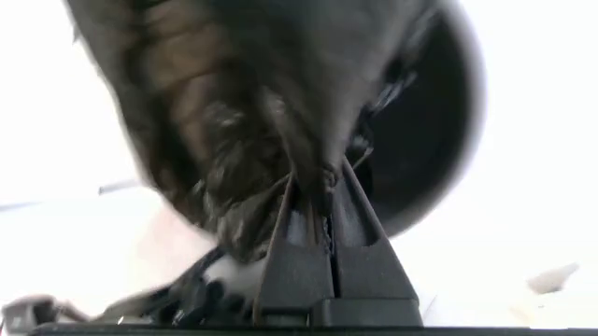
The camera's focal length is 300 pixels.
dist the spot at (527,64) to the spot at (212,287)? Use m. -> Straight line: 0.574 m.
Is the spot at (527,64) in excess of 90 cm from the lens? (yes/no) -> no
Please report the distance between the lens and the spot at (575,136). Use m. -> About 0.429 m.
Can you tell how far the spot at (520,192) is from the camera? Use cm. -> It's roughly 45.8 cm from the lens.
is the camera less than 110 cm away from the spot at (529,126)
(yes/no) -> yes
